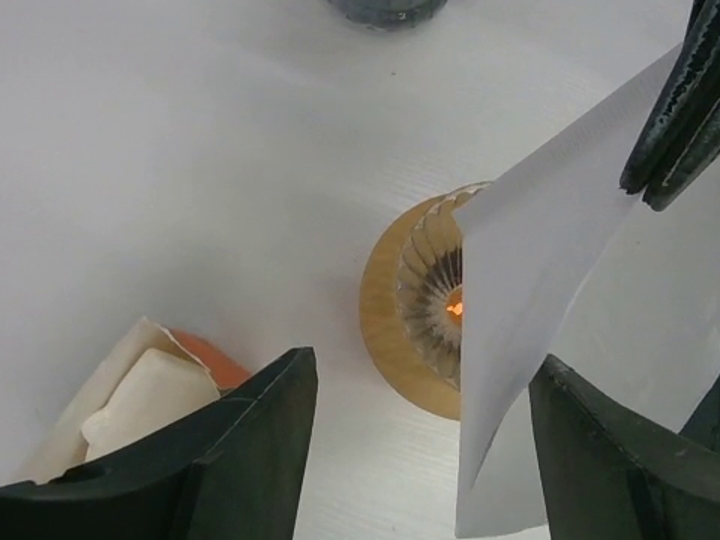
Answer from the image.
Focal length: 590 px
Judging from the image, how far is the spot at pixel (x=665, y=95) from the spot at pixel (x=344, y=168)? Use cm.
35.8 centimetres.

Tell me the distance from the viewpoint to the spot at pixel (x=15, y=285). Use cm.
42.6 centimetres.

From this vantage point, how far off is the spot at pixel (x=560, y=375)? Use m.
0.120 metres.

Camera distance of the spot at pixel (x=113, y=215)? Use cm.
43.8 centimetres.

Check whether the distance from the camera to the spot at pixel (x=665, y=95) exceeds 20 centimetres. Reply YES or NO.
NO.

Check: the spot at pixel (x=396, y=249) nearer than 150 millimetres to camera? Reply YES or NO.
NO.

